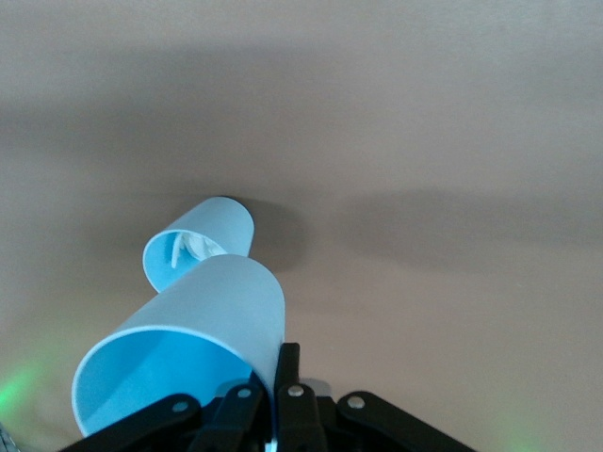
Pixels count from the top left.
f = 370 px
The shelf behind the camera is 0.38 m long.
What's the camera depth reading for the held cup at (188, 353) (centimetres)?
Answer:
19.1 centimetres
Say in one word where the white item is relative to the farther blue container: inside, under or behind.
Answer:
Inside
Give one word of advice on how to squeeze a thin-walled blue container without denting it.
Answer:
Gently
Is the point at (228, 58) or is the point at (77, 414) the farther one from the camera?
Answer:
the point at (228, 58)
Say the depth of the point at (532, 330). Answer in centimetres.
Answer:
35.2 centimetres
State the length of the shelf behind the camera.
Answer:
0.38 m
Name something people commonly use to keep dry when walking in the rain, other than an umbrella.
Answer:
A raincoat
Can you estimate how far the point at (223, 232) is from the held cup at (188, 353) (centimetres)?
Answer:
10.6 centimetres
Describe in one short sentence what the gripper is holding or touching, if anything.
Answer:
The gripper is holding a light blue cup.
